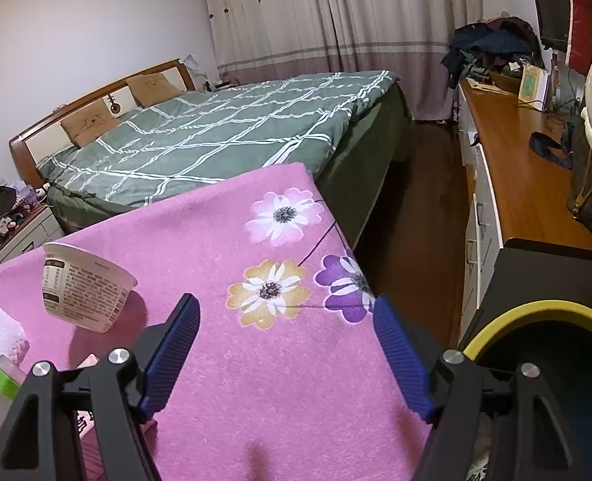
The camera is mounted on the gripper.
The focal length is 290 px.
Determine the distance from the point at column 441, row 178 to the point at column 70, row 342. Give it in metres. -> 1.99 m
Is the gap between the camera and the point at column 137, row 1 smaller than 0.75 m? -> no
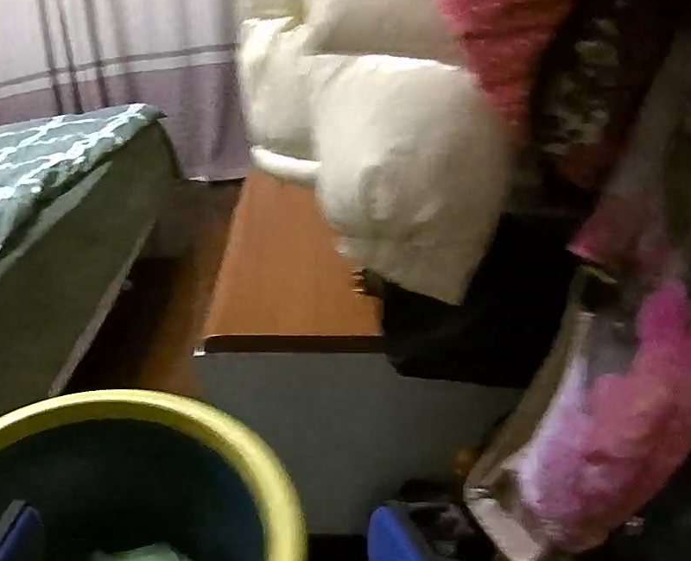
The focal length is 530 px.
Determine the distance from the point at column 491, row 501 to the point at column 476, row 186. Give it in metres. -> 0.20 m
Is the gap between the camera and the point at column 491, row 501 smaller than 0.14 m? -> no
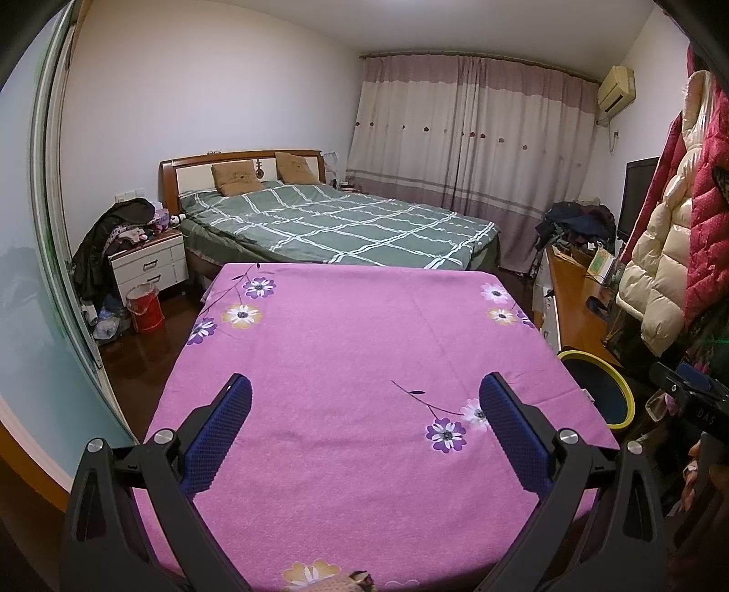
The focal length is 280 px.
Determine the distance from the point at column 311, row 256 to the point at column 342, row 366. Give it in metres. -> 0.89 m
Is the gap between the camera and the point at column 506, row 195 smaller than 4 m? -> yes
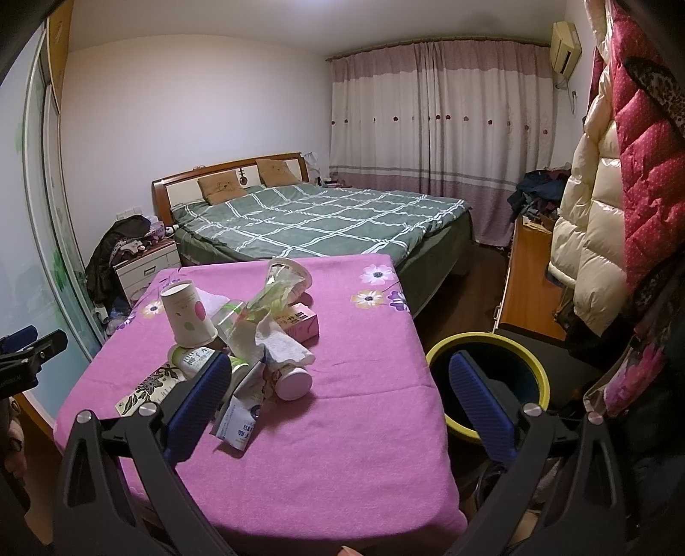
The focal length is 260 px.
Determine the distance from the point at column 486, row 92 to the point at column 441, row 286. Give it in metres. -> 2.26 m
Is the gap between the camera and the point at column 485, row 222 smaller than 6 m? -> yes
